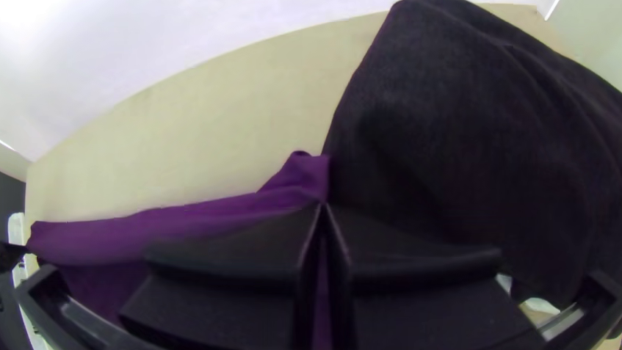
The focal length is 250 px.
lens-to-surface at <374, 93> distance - 11.3 centimeters.
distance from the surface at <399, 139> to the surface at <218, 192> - 17.7 centimeters.
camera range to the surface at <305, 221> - 7.7 centimeters.
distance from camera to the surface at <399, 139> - 10.7 centimeters.
